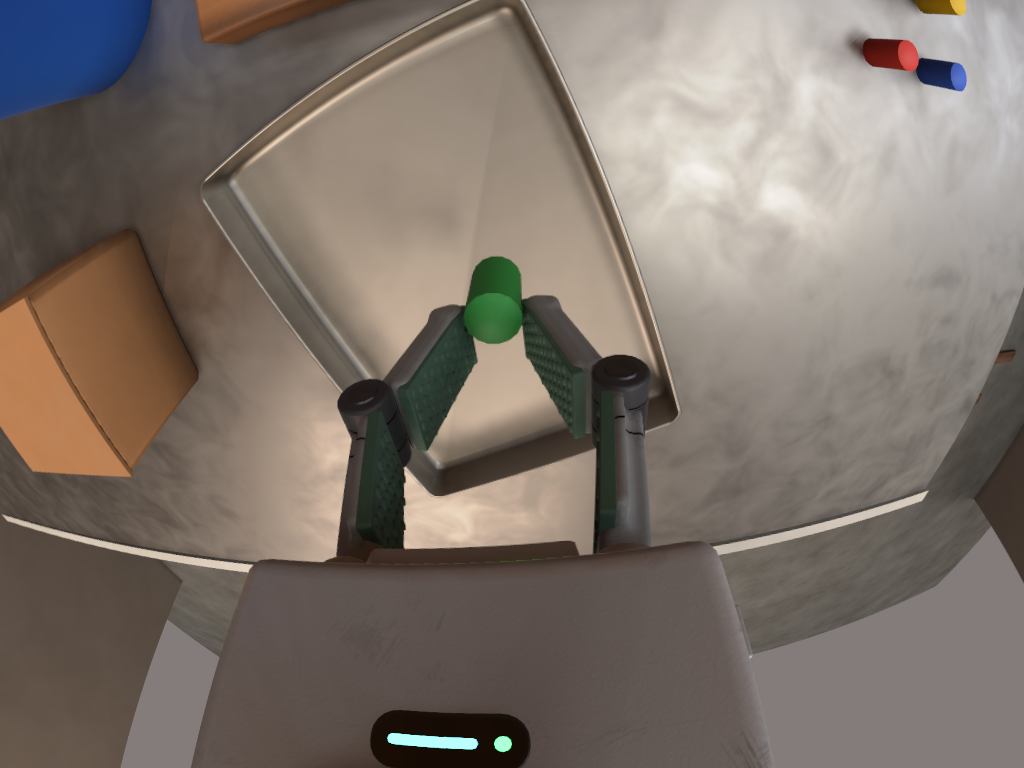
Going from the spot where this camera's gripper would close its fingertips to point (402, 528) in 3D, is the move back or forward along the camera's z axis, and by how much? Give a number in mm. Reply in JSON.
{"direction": "back", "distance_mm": 49}

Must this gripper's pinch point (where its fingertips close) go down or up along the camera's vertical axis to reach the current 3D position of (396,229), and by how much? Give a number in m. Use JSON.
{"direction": "up", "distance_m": 0.076}

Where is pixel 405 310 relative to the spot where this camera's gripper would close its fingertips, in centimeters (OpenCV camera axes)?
(-6.3, -3.2, 12.1)

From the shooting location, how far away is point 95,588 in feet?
5.167

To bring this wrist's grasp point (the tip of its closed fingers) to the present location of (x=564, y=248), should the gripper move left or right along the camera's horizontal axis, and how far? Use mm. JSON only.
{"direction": "right", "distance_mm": 36}

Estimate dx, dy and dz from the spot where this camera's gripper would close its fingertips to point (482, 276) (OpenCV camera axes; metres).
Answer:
(-0.005, -0.024, 0.000)

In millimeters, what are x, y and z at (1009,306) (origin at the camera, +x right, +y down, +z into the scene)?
(532, -83, 260)

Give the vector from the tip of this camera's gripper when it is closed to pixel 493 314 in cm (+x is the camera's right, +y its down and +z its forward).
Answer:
(-0.1, -0.8, -1.0)

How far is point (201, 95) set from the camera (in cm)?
18.6

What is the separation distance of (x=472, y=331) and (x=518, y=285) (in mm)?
25

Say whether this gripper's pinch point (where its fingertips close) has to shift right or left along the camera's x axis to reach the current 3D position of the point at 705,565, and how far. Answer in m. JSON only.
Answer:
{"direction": "right", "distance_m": 0.032}

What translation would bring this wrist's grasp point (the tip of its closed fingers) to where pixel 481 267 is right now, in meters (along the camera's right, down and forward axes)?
(-0.006, -0.030, 0.008)

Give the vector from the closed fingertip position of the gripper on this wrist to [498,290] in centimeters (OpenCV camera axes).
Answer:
(0.1, -1.6, -1.1)

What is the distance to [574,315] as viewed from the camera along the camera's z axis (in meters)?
0.282

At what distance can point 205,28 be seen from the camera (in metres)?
0.138

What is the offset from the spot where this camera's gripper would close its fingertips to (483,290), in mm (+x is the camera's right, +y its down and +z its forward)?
(-4, -17, -10)

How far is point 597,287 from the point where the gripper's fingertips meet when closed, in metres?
0.135

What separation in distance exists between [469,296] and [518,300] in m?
0.017

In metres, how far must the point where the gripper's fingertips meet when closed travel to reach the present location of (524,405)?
0.172

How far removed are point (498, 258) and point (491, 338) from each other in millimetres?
37
